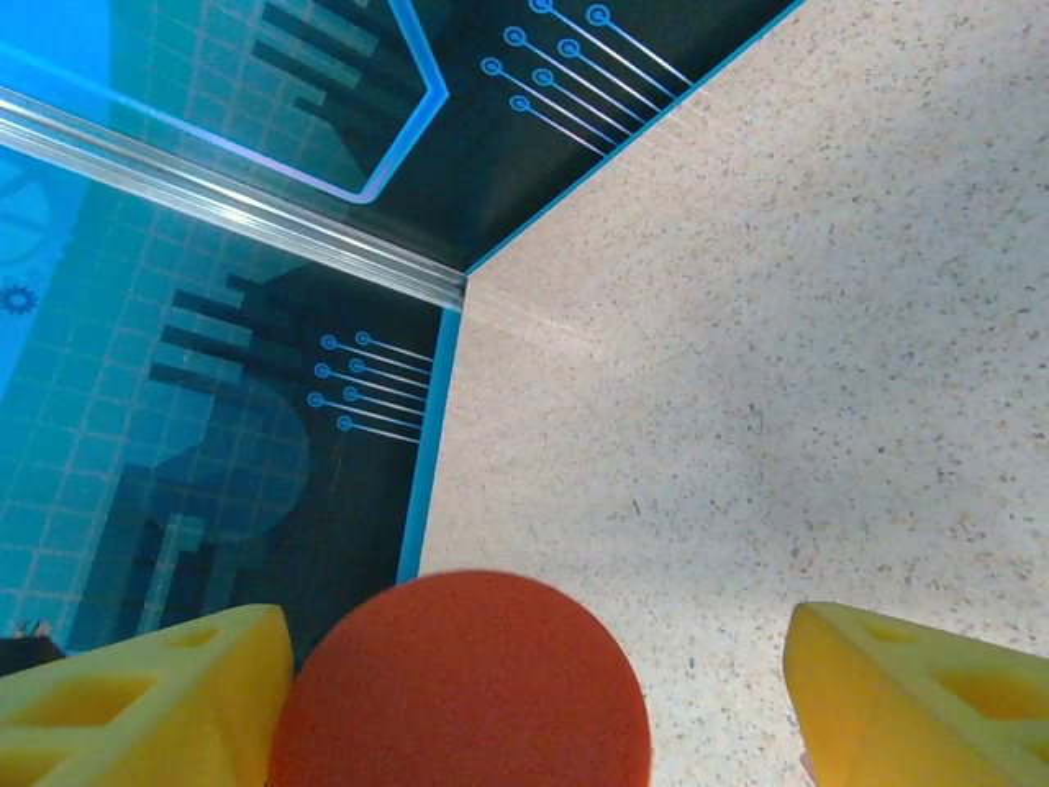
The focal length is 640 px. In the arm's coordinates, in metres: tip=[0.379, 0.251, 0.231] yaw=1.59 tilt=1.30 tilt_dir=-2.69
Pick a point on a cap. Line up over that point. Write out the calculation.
Cap: at (461, 658)
Going straight down, the gripper lands at: (536, 638)
Error right in the image ≈ -0.004 m
Error up in the image ≈ -0.003 m
Image right, in the arm's axes = (cos(yaw), sin(yaw)) = (cos(1.59), sin(1.59)) = (-0.019, 1.000)
Image up, in the arm's axes = (-sin(yaw), cos(yaw)) = (-1.000, -0.019)
Move = error right × image right + error up × image up = -0.004 × (-0.019, 1.000) + (-0.003) × (-1.000, -0.019) = (0.003, -0.004) m
Goal = tip + move = (0.379, 0.251) + (0.003, -0.004) = (0.382, 0.247) m
Length of the move = √(0.003² + (-0.004)²) = 0.005 m
Lined up before moving (within 0.02 m)? 0.005 < 0.02, so yes
